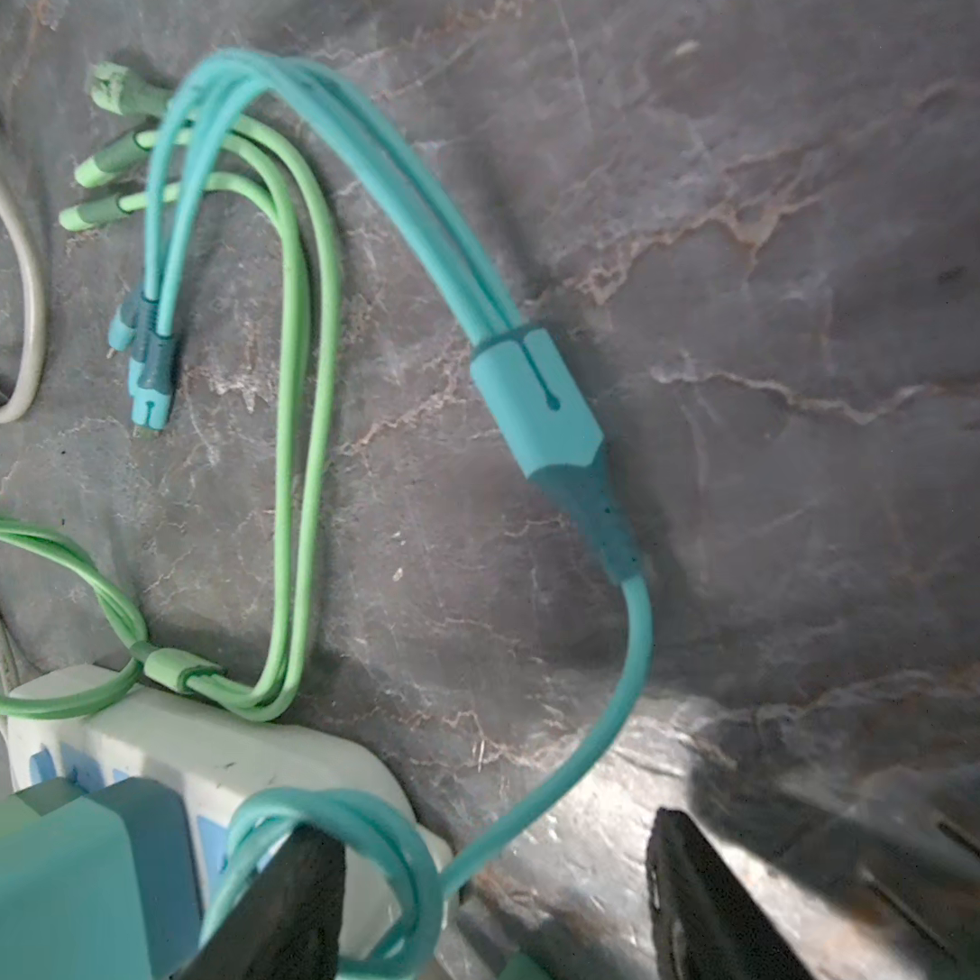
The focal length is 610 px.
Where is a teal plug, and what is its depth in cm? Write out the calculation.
Location: (552, 431)
Edge pixels: (499, 336), (630, 577)
Size in the image = √((630 - 499)² + (577 - 336)²) = 274 px
Real size ≈ 4.2 cm
Distance = focal length × real size / size in the image = 610 × 4.2 / 274 = 9.4 cm
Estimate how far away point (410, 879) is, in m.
0.090
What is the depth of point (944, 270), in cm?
7.2
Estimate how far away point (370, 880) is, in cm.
10.7
